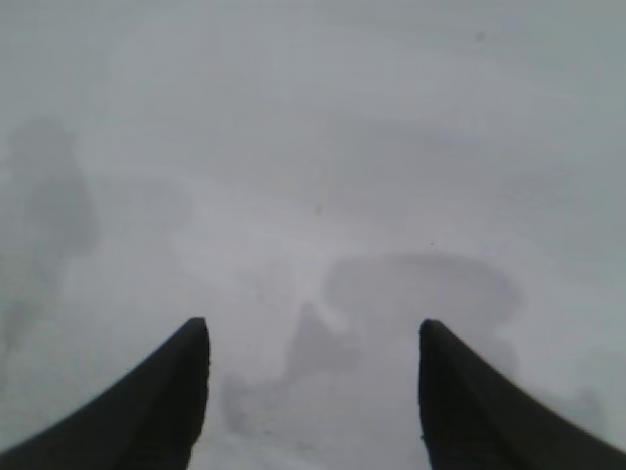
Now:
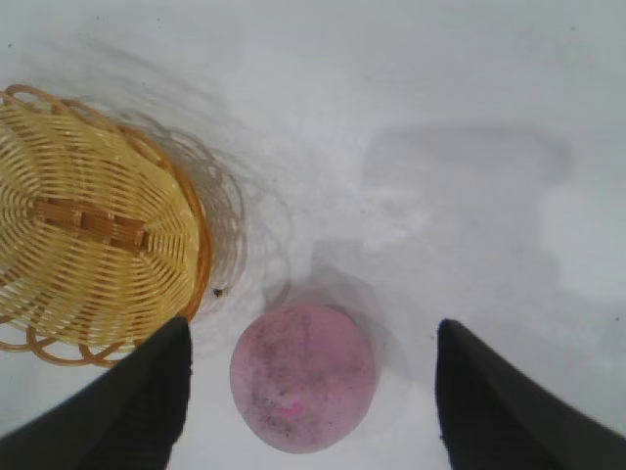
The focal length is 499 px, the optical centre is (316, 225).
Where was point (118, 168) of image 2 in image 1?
out of view
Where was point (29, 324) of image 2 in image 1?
out of view
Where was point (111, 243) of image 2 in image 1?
out of view
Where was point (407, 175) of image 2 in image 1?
[309, 393]
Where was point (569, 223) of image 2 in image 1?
hidden
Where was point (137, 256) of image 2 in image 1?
out of view
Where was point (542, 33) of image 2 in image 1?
[408, 251]
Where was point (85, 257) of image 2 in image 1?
out of view
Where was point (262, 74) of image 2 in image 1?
[162, 304]
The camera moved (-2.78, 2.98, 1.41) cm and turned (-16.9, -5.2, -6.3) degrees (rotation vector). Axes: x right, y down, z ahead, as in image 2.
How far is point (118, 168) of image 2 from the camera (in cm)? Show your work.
In image 1: out of view, so can't triangulate
Depth ≈ 24.8 cm
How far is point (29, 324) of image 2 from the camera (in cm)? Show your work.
In image 1: out of view, so can't triangulate
Depth ≈ 24.9 cm
